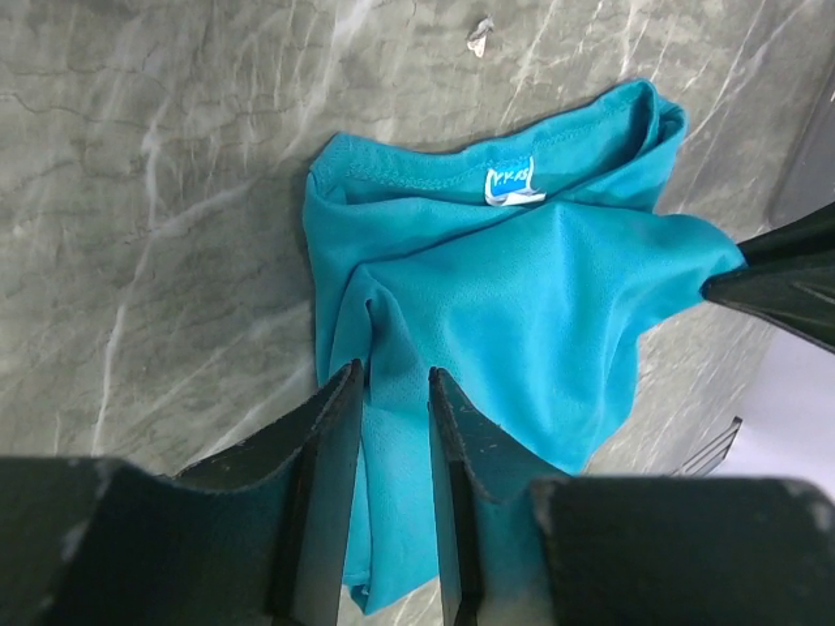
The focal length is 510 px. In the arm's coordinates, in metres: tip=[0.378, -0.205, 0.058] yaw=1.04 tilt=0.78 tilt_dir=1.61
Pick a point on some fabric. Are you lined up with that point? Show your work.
Fabric: at (526, 299)
Going straight down, the gripper lands at: (347, 340)
Error right in the image ≈ 0.069 m
Error up in the image ≈ 0.001 m
Image right, in the arm's axes = (cos(yaw), sin(yaw)) = (cos(1.04), sin(1.04)) = (0.506, 0.862)
Image up, in the arm's axes = (-sin(yaw), cos(yaw)) = (-0.862, 0.506)
Move = error right × image right + error up × image up = 0.069 × (0.506, 0.862) + 0.001 × (-0.862, 0.506) = (0.034, 0.060) m
Goal = tip + move = (0.378, -0.205) + (0.034, 0.060) = (0.412, -0.145) m
Length of the move = √(0.034² + 0.060²) = 0.069 m
Lined up (within 0.02 m)? 0.069 ≥ 0.02, so no
